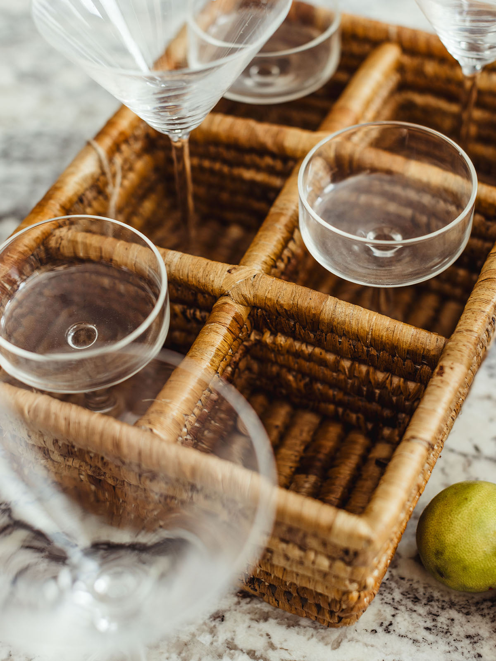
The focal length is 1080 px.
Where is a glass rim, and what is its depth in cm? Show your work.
Pixel: (389, 241)
Opposite edges: (299, 186), (478, 182)
Size in the image = sqrt((478 - 299)^2 + (186 - 182)^2) = 179 px
True size ≈ 9.5 cm
Distance = focal length * true size / size in the image = 1080 * 9.5 / 179 = 57.3 cm
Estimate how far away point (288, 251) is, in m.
0.615
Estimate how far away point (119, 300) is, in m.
0.589
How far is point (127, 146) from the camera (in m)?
0.671
